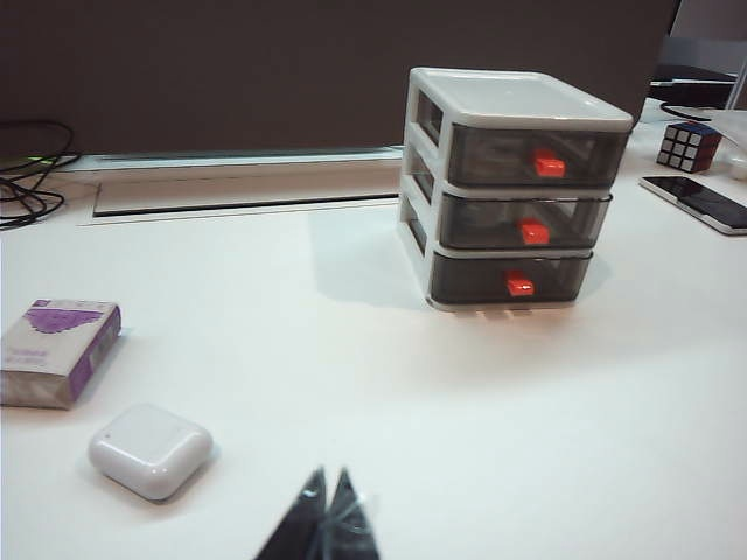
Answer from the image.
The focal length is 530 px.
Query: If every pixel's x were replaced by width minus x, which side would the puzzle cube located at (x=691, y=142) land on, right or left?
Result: Left
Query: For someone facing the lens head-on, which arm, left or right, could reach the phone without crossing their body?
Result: Left
